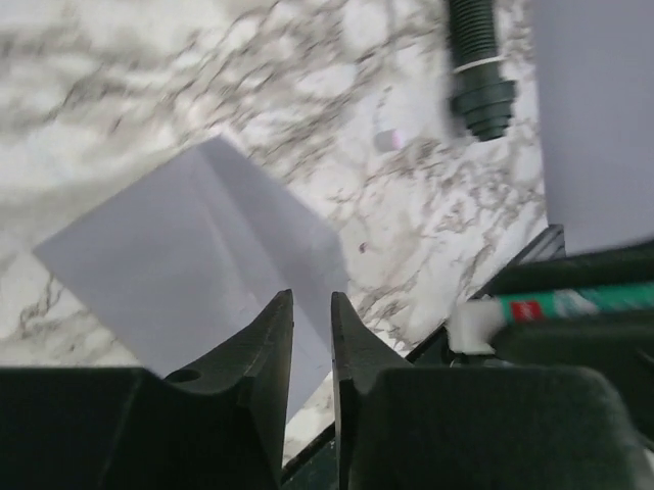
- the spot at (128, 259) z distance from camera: 240 mm.
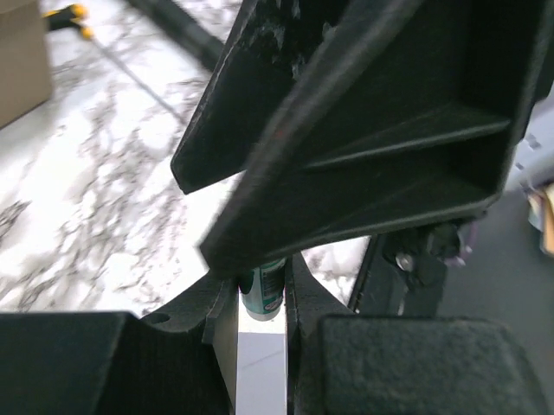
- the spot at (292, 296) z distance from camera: 90 mm.
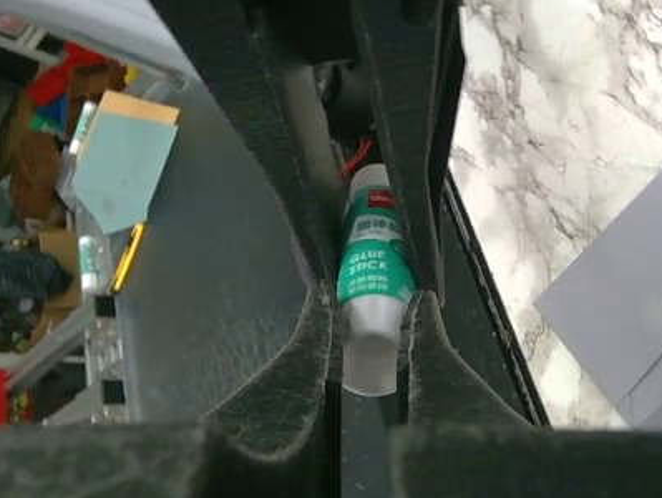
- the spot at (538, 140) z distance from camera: 488 mm.
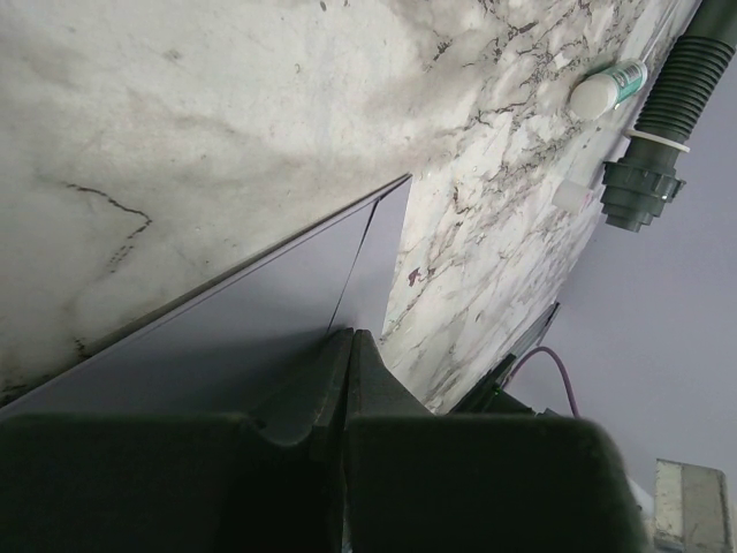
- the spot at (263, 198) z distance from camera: 90 mm.
